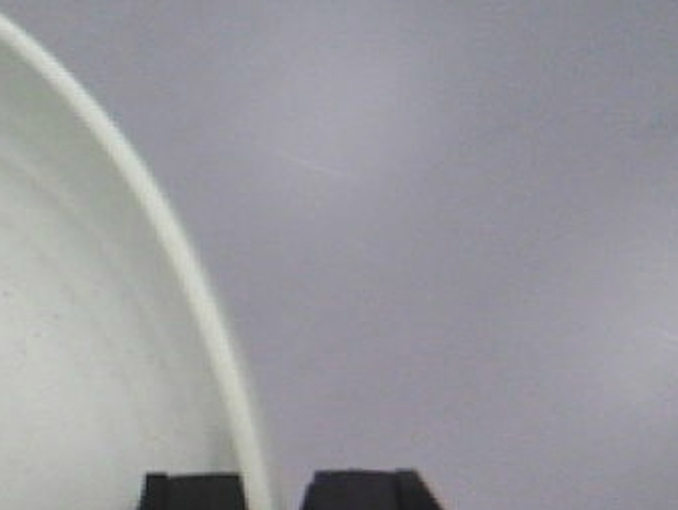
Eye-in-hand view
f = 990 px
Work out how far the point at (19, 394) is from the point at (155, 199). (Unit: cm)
4
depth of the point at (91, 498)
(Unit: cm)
14
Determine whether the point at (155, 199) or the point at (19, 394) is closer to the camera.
point at (155, 199)
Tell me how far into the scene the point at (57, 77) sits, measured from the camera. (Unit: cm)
13
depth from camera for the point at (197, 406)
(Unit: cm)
13
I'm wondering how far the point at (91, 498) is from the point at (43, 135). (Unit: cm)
5
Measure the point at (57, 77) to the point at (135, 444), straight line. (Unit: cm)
5
